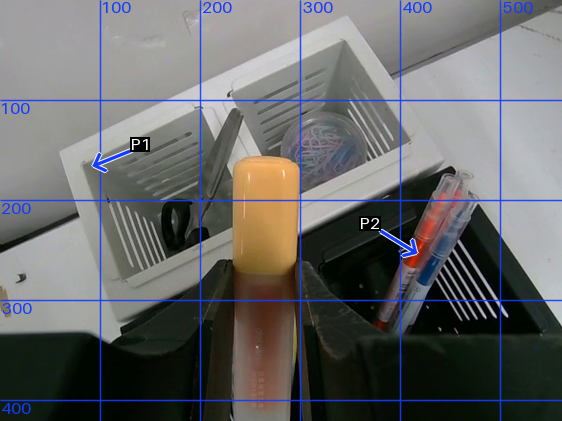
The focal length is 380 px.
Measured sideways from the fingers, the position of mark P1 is 102 millimetres left.
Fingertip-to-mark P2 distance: 85 millimetres.
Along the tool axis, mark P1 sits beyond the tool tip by 81 millimetres.
